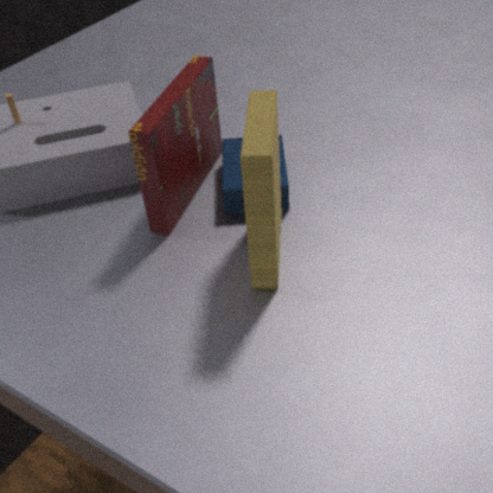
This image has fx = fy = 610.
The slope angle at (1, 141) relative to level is 0 deg.
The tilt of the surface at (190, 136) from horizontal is 90 deg.
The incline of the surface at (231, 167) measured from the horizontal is 0 deg.
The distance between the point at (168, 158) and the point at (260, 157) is 10.2 cm.
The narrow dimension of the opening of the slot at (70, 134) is 1.3 cm.
